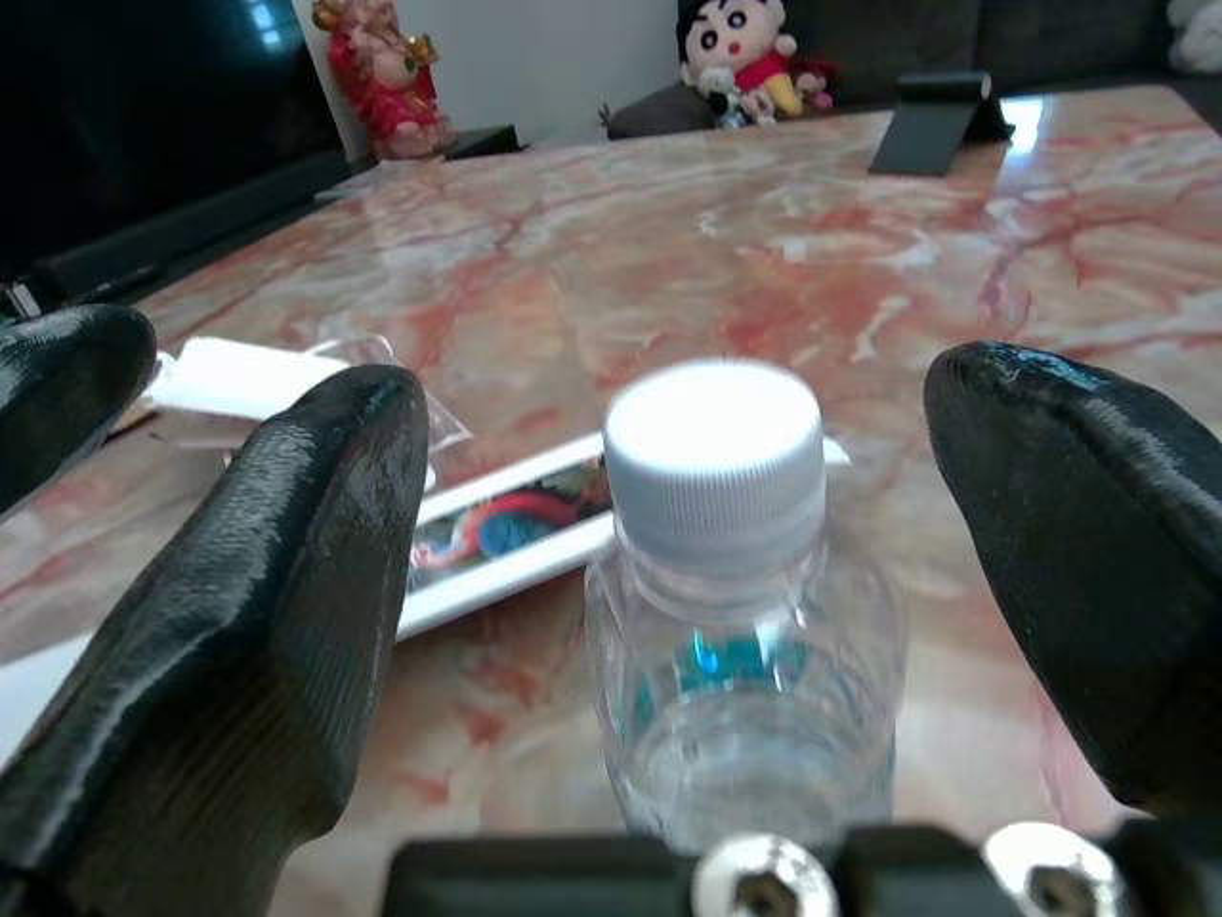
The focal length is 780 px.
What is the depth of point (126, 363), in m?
0.167
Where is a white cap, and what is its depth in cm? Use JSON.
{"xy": [715, 440], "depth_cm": 9.8}
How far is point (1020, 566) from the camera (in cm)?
8.3
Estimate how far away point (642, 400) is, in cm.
10.8
